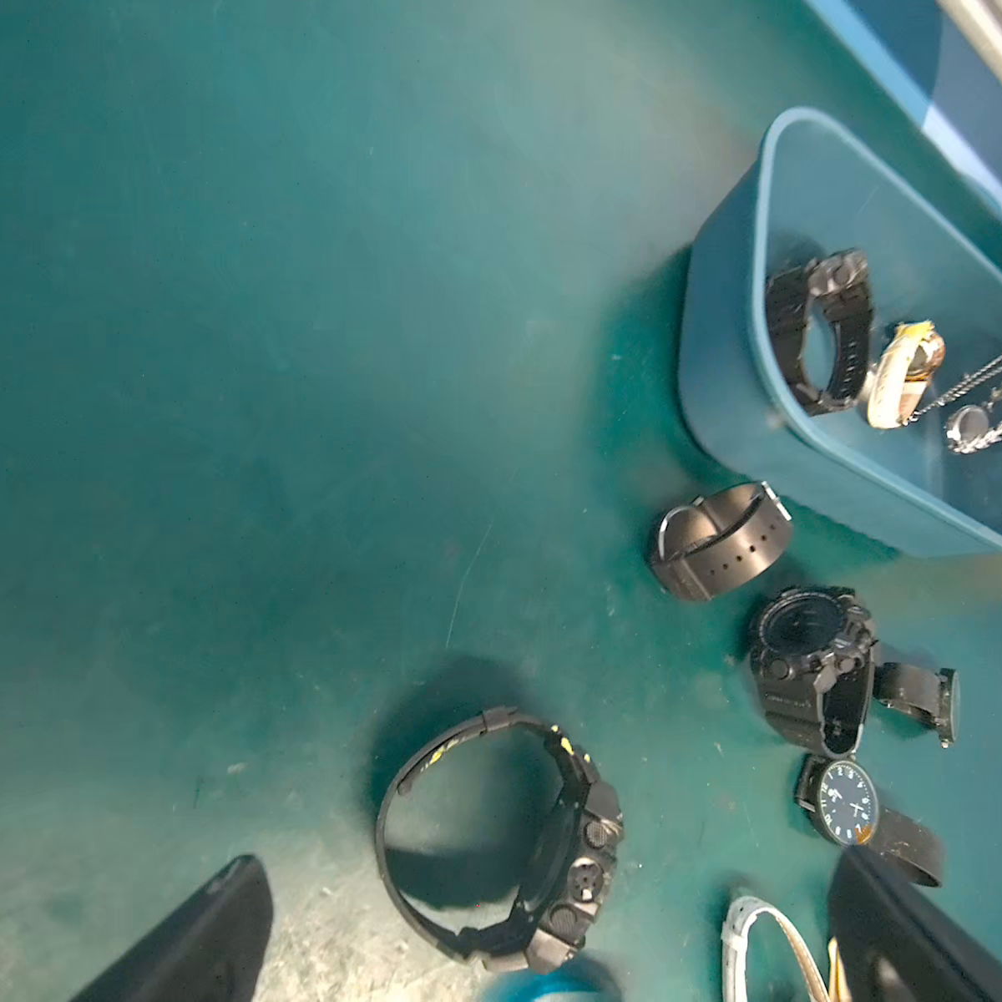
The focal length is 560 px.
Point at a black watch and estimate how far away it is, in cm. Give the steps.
Location: (836, 791)
Opposite edges: (803, 766), (936, 886)
Size in the image = √((936 - 803)² + (886 - 766)²) = 179 px
Actual size ≈ 8.7 cm
Distance = focal length × actual size / size in the image = 560 × 8.7 / 179 = 27.2 cm
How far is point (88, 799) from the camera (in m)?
0.156
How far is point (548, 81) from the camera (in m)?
0.271
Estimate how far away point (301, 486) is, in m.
0.193
